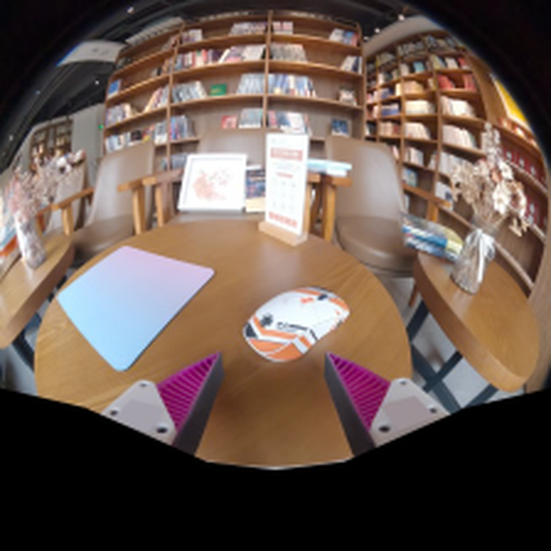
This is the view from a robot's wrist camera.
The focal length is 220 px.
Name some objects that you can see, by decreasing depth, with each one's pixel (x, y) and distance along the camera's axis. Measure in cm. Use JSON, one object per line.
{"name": "book", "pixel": [227, 121], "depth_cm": 160.9}
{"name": "book", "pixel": [441, 190], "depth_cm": 159.4}
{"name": "book", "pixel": [340, 126], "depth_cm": 154.6}
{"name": "brown leather chair", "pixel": [367, 217], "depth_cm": 93.5}
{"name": "brown leather chair", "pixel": [252, 141], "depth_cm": 89.5}
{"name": "book", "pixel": [254, 175], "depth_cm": 87.7}
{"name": "white framed picture", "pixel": [210, 183], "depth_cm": 86.9}
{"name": "brown leather chair", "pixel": [109, 220], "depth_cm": 85.2}
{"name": "book", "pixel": [412, 225], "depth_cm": 46.4}
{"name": "white menu sign stand", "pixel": [286, 153], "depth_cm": 35.3}
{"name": "blue pink mouse pad", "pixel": [124, 301], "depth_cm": 25.1}
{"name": "white orange computer mouse", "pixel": [284, 328], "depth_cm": 20.2}

